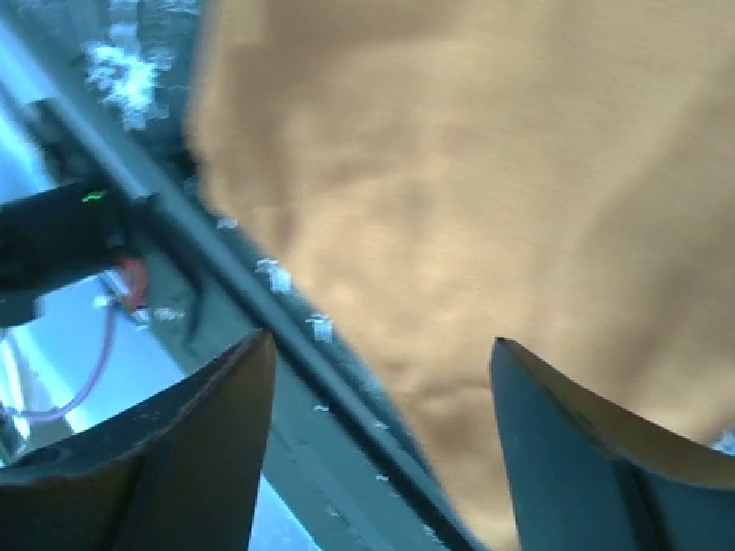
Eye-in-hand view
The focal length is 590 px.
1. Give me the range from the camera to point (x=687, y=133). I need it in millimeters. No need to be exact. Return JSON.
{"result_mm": 143}
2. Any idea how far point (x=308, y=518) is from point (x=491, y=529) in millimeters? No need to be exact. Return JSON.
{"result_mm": 172}
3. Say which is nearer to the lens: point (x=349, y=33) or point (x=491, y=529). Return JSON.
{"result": "point (x=349, y=33)"}
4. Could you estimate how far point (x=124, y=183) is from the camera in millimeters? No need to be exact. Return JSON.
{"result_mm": 381}
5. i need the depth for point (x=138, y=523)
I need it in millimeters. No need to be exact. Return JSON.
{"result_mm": 70}
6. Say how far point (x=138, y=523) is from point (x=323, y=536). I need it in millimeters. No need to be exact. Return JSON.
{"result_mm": 339}
